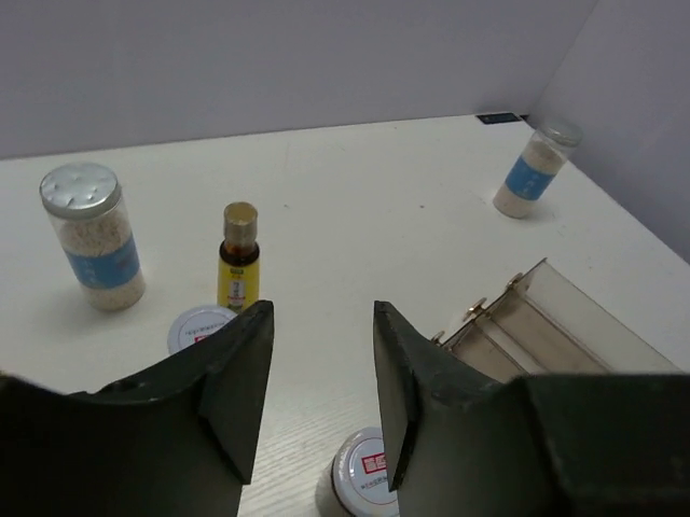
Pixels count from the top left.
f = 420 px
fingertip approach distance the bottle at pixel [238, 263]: 15.7cm
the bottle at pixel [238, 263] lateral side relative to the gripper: left
